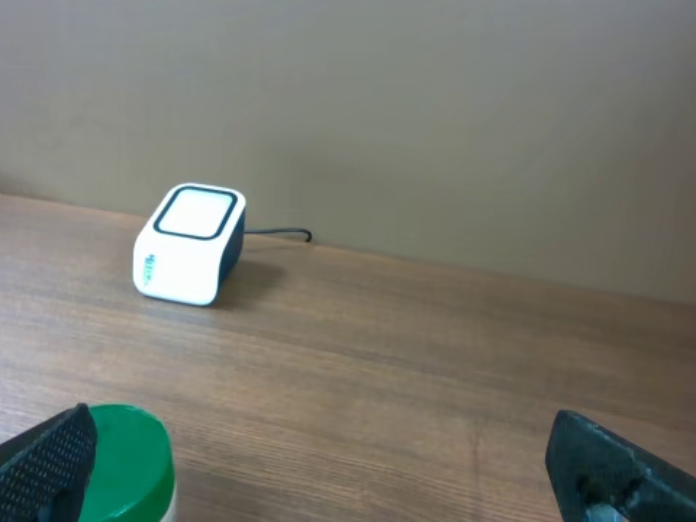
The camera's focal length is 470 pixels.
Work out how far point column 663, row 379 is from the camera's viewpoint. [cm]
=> 46.1 cm.
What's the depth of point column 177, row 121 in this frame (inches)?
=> 23.5 in.
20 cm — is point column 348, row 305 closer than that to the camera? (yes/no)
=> No.
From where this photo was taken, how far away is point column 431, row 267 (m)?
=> 0.616 m.
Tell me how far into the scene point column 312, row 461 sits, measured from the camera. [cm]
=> 31.5 cm.
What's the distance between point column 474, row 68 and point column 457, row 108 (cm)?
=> 4.5 cm.
